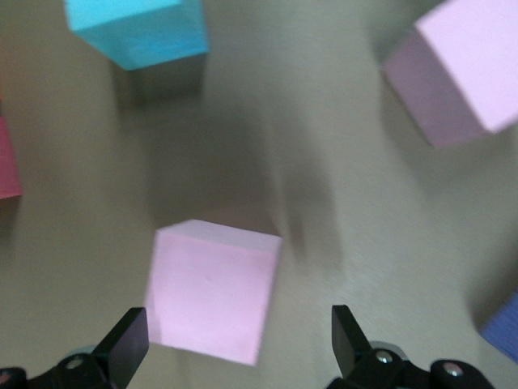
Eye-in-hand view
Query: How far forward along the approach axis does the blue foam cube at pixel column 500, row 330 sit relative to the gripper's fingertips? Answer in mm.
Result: Close to 20 mm.
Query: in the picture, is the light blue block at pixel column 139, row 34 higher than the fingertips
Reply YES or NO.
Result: YES.
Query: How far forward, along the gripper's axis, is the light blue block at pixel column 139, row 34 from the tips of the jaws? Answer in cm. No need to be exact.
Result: Approx. 4 cm.
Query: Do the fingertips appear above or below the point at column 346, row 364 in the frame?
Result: In the frame, the fingertips are above the point at column 346, row 364.
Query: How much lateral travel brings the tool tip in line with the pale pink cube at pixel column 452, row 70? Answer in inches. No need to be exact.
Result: Approximately 4 in right.
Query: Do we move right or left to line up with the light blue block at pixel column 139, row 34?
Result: Left, no doubt.
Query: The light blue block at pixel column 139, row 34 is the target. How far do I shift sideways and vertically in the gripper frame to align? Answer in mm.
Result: Go 59 mm left and 151 mm up.
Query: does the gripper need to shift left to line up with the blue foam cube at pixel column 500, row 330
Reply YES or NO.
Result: NO
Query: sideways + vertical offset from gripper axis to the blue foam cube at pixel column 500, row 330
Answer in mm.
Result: Move 156 mm right and 24 mm down.
